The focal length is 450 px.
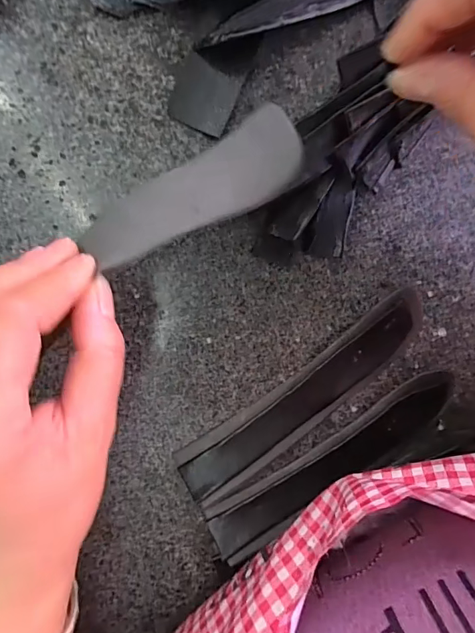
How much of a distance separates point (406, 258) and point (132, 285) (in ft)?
0.512

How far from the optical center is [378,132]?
0.234m

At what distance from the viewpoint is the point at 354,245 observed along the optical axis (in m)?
0.257

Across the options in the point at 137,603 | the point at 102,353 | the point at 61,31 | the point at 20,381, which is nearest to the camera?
the point at 20,381

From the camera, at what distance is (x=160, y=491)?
0.264 meters

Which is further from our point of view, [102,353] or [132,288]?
[132,288]

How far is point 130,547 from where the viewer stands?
10.47 inches

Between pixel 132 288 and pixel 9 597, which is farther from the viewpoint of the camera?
pixel 132 288

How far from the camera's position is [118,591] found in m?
0.270

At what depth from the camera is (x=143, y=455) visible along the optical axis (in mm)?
261

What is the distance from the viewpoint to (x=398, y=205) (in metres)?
0.257

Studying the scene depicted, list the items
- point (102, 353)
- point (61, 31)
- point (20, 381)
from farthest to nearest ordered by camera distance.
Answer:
1. point (61, 31)
2. point (102, 353)
3. point (20, 381)

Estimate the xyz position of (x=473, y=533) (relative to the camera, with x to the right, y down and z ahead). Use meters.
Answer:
(0.095, 0.088, 0.182)

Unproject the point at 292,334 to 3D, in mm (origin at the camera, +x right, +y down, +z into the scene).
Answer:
(31, 11, 260)

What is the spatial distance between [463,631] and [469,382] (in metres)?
0.148

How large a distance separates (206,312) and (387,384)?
115 millimetres

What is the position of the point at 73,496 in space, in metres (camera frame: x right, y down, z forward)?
(-0.062, 0.068, 0.170)

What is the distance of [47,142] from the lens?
239 millimetres

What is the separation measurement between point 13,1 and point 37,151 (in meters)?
0.074

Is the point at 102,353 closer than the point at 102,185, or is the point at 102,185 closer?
the point at 102,353

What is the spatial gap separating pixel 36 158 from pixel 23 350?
0.449 ft

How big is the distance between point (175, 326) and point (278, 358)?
0.202ft

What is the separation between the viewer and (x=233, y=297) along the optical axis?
0.255m
